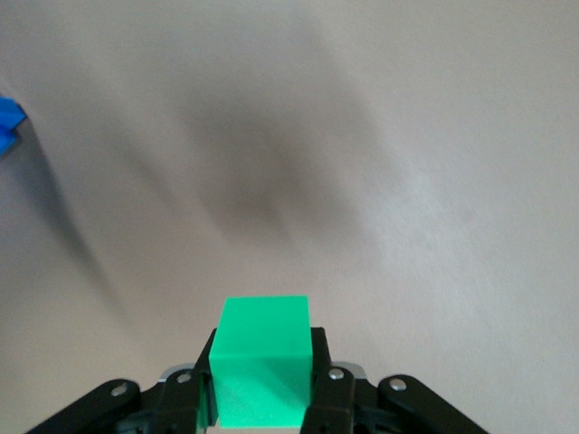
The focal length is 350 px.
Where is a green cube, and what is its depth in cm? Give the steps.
Location: (263, 361)
Opposite edges: (209, 362), (312, 361)
Apparent span = √((312 - 209)² + (362 - 361)²) = 103 px
Actual span ≈ 3.4 cm
Depth = focal length × actual span / apparent span = 350 × 3.4 / 103 = 11.6 cm
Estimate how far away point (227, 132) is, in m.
0.256
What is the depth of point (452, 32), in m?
0.222
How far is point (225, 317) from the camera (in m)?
0.133
